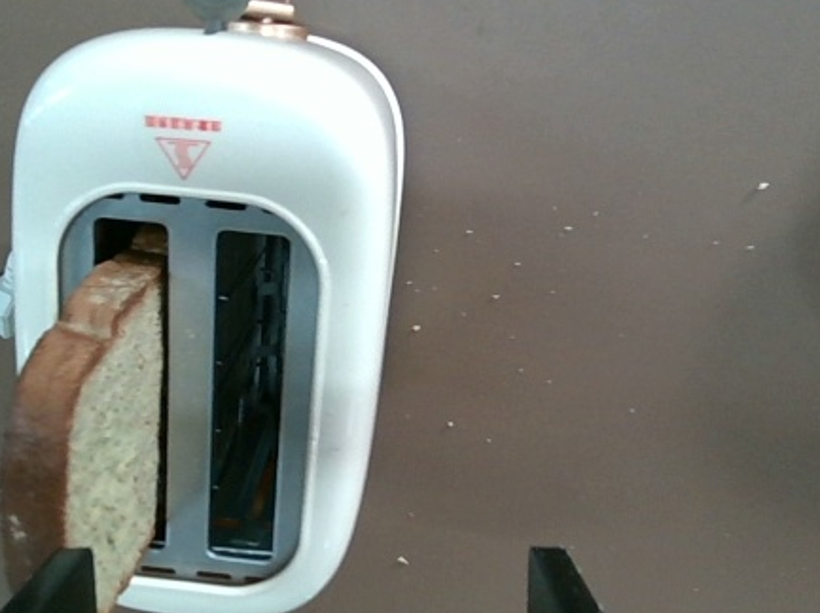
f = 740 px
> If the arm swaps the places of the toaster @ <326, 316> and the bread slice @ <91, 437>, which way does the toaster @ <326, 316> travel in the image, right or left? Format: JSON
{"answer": "left"}
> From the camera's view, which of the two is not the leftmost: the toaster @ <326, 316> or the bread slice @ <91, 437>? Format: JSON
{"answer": "the toaster"}
